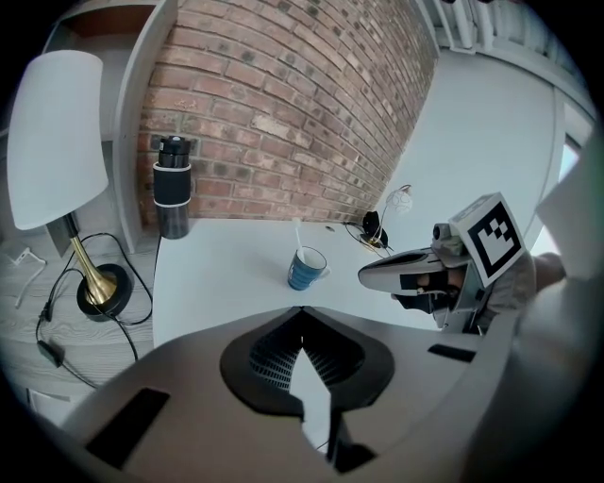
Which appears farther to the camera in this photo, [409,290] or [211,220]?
[211,220]

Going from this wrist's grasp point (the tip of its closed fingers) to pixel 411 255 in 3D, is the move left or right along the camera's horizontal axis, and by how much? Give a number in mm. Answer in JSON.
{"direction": "right", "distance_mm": 131}

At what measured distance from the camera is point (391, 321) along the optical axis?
36.7cm

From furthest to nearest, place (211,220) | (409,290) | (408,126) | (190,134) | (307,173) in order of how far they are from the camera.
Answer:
1. (408,126)
2. (307,173)
3. (211,220)
4. (190,134)
5. (409,290)

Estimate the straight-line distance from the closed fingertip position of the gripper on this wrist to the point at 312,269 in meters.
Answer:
0.187

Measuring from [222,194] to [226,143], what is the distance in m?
0.164

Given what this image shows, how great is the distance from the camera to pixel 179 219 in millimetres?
296

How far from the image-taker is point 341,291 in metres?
0.409

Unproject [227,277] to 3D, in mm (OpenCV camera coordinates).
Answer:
(-171, 87, 300)

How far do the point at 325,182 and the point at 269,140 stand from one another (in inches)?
13.17

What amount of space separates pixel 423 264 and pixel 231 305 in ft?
1.037

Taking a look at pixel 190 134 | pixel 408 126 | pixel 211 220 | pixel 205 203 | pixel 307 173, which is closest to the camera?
pixel 190 134

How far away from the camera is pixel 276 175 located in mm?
501

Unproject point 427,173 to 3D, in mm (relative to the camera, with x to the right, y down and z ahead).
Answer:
(932, -499, 796)

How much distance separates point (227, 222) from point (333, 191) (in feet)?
1.758

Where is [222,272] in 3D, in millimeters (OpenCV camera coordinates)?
(-188, 75, 306)

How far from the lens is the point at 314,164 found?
22.00 inches

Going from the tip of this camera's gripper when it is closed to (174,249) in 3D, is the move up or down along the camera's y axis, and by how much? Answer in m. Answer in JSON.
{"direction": "up", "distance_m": 0.030}

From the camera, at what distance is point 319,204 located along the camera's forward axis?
726 mm

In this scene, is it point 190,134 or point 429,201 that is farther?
point 429,201

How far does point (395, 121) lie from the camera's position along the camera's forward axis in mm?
630

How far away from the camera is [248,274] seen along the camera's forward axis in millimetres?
332

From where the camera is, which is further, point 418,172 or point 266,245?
point 418,172

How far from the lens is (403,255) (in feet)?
0.528

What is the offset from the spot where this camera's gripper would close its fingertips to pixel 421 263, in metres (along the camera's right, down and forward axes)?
(0.123, -0.028, 0.019)

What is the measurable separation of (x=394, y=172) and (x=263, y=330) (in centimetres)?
131.8

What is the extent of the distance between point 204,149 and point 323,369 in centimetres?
51.0
